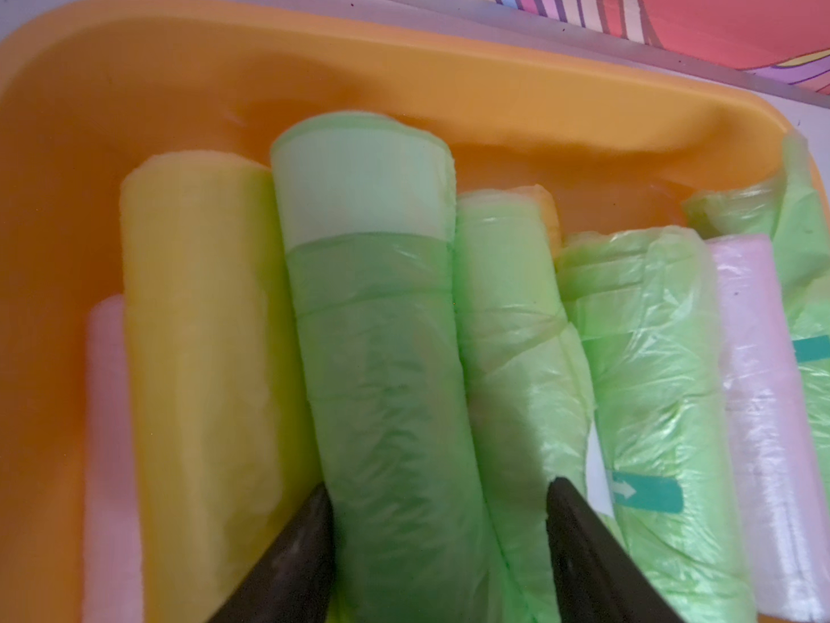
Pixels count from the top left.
**Question:** To point the jaws dead-on at the green trash bag roll seen at (636, 281), how much should they move horizontally and vertically in the gripper's own frame? (Unit: cm) Answer in JSON. Positive means right and up.
**Answer:** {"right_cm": 6.5, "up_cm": 3.3}

**Question:** Work out where to send the fingers, relative to themselves, to reach the pale green roll seen at (525, 366). (Unit: cm) Answer in JSON. Use signs: + is right and up and forward.
**Answer:** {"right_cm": 2.4, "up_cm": 2.2, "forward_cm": 2.3}

**Question:** Gripper needs to face the shallow orange-yellow storage box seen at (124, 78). What's the shift across and up/down? (Unit: cm) Answer in JSON. Positive means right and up.
**Answer:** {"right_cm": -10.0, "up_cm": 8.9}

**Question:** Determine the axial distance between the fingertips and the green trash bag roll seen at (636, 281). (Unit: cm) Answer in JSON.
**Answer:** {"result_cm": 5.1}

